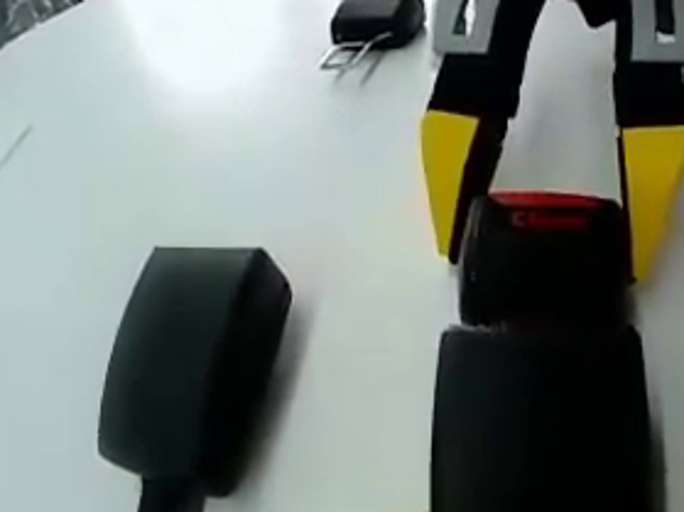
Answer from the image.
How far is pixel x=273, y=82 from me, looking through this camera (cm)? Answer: About 29.8 centimetres from the camera.
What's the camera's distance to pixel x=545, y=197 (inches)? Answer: 5.6 inches from the camera.
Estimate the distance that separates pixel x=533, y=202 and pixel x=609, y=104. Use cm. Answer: The distance is about 11.1 centimetres.
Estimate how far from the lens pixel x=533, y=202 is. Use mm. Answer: 140 millimetres from the camera.
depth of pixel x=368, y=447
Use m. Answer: Estimated at 0.139 metres.
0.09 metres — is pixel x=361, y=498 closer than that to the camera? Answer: No
